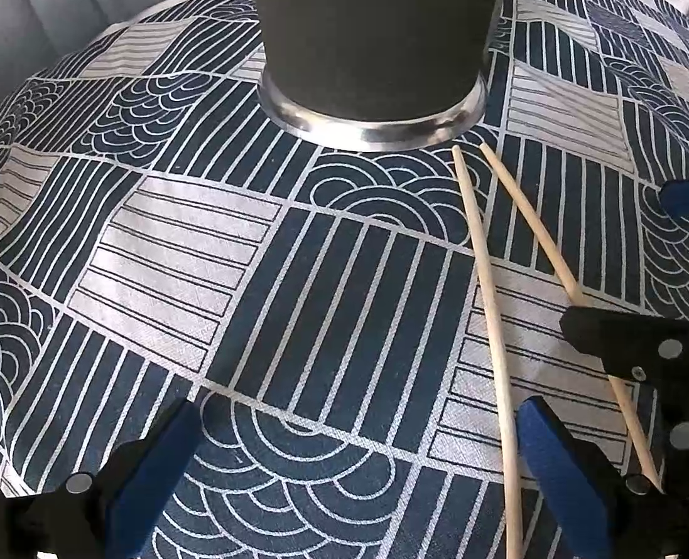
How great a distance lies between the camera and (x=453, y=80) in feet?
0.475

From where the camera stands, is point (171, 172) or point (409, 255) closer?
point (409, 255)

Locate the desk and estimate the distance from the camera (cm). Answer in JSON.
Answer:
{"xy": [244, 288], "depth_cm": 13.3}

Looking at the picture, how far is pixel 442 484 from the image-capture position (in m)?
0.102

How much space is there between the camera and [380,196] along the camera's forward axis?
148 mm

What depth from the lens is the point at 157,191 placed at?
15.5cm

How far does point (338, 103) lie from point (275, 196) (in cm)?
4.7

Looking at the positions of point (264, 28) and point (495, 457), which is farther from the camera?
point (264, 28)

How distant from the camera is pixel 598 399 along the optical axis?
10.9 centimetres

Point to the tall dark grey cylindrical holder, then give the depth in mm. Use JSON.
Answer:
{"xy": [375, 6], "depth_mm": 106}

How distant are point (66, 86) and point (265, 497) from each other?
311 millimetres

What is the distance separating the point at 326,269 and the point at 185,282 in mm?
53

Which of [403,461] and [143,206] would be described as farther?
[143,206]

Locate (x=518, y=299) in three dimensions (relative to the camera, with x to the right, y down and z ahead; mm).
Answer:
(62, 7, 127)

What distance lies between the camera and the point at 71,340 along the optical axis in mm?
125

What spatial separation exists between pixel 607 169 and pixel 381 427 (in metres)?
0.163

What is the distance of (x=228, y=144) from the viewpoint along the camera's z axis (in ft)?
0.541

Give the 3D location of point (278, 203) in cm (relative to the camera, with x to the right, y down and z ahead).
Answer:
(-2.6, -3.0, 14.9)

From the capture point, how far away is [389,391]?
0.379ft
